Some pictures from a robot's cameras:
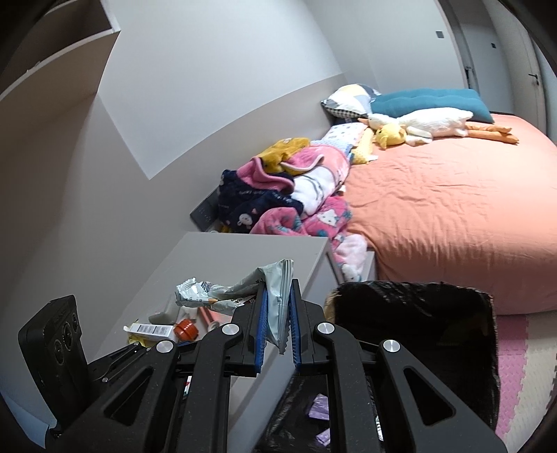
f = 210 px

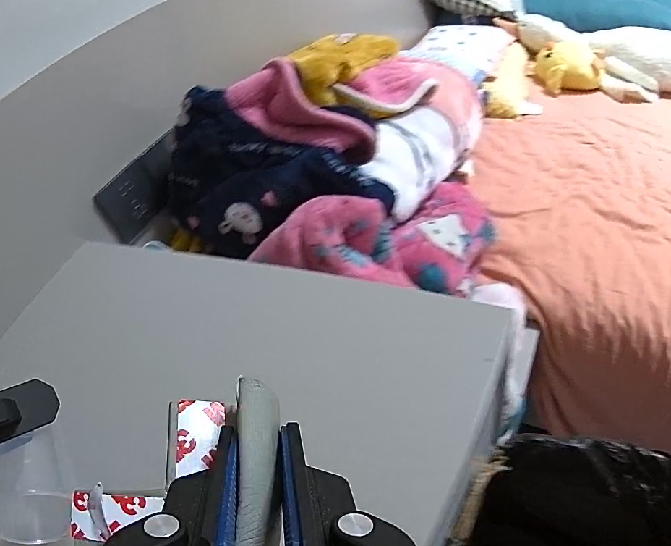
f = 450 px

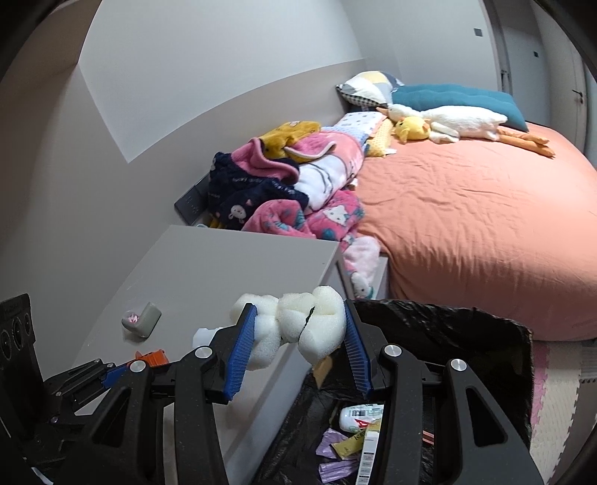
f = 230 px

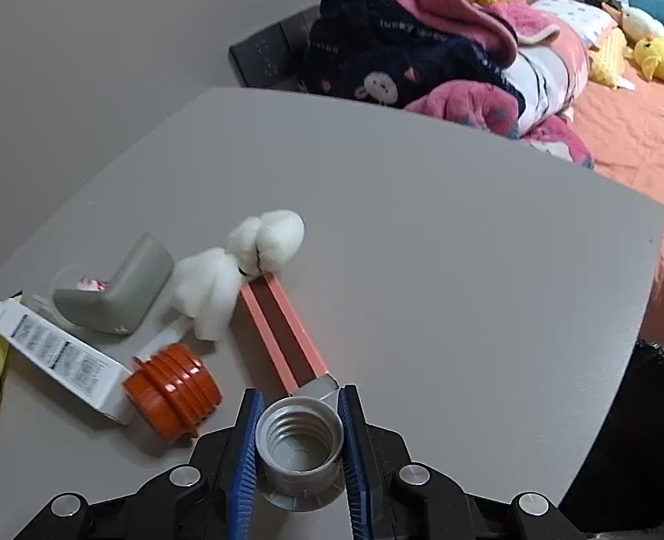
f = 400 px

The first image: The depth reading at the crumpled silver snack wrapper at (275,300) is 108 mm.
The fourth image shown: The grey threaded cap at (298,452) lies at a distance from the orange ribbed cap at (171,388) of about 64 mm.
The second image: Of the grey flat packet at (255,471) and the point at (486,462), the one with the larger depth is the point at (486,462).
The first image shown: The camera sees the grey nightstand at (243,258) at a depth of 432 mm.
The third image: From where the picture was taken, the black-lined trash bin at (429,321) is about 288 mm away.
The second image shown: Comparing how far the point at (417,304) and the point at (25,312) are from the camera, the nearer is the point at (417,304).
